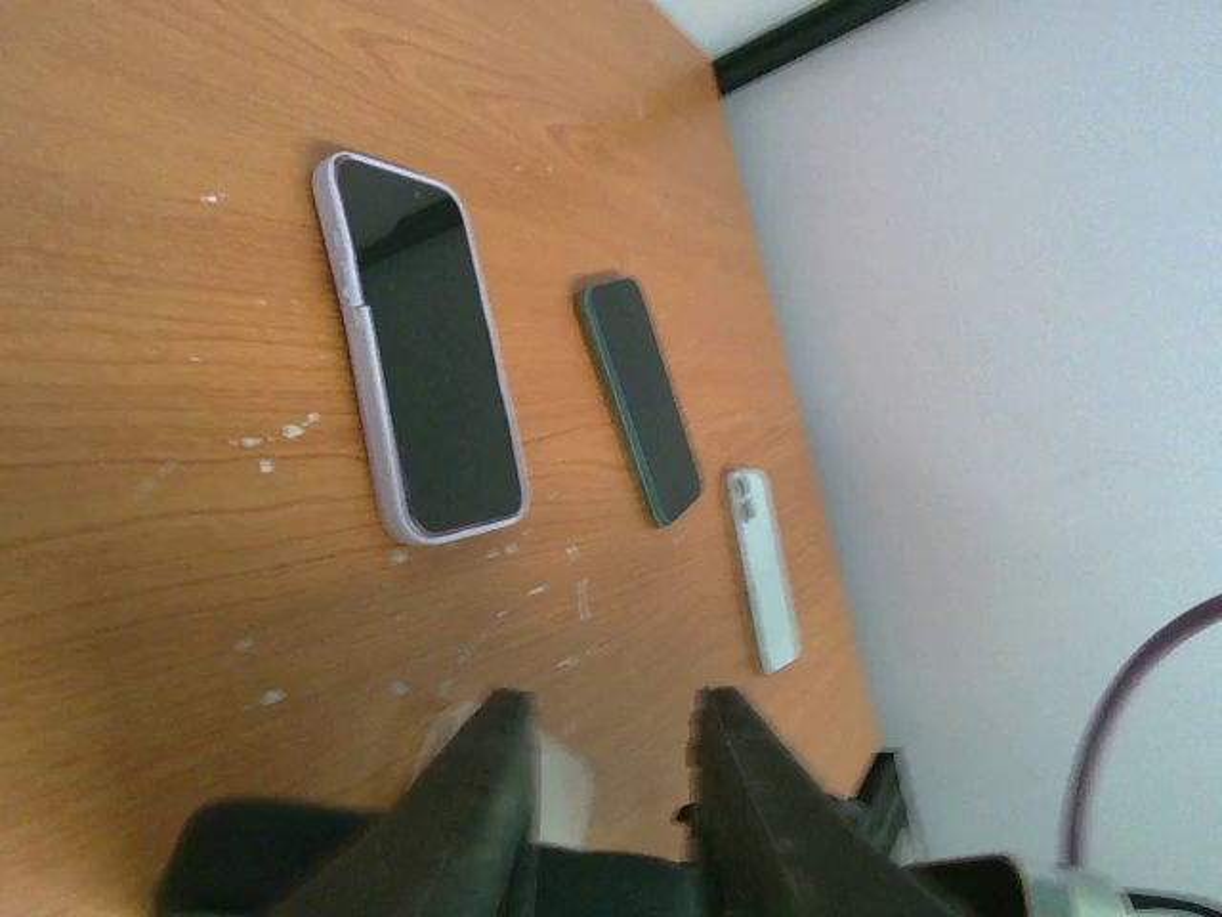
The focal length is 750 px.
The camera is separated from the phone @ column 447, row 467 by 11.5 inches.
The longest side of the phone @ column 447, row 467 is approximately 6.0 inches.
